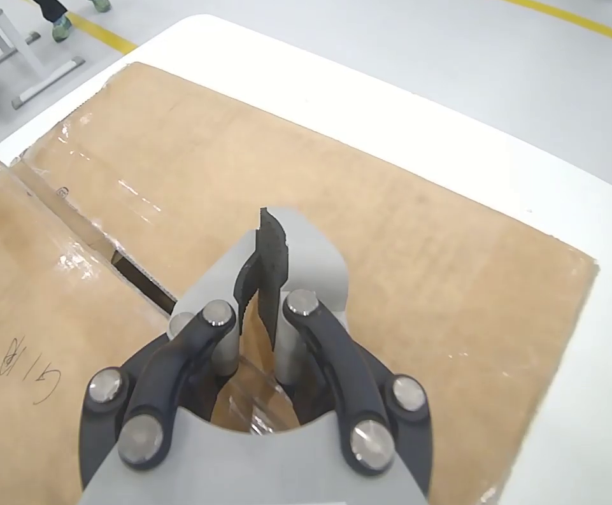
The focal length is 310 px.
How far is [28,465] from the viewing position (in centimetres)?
10.4

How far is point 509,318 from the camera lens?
0.399ft

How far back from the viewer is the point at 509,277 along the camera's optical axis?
0.421ft

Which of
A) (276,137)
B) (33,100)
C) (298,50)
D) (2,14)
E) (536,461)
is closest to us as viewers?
(276,137)

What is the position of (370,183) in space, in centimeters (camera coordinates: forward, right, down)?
(15.1, 3.0, -3.3)

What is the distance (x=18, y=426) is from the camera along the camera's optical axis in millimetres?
109

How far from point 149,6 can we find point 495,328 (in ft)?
8.43

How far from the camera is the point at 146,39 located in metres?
1.57

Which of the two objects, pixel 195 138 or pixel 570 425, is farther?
pixel 570 425

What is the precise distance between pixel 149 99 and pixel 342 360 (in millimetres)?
209

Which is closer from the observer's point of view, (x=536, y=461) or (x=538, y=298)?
(x=538, y=298)

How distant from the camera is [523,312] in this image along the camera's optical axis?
12.2 centimetres

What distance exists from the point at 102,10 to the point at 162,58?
7.120ft

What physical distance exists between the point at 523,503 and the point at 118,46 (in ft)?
7.54

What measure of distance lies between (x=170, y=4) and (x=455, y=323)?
247.6 centimetres

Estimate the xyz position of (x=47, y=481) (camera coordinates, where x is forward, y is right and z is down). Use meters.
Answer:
(0.102, -0.098, 0.088)

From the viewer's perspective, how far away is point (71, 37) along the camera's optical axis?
166.1 centimetres

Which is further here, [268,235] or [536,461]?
[536,461]

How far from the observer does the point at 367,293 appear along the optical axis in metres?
0.13

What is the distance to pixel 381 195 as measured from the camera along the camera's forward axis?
0.15 meters

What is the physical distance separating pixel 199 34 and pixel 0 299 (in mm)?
568

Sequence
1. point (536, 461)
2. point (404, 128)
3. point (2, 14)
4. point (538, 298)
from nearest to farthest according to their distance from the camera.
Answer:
point (538, 298)
point (536, 461)
point (404, 128)
point (2, 14)

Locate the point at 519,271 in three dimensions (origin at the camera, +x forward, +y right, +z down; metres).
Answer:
(0.129, 0.084, 0.008)
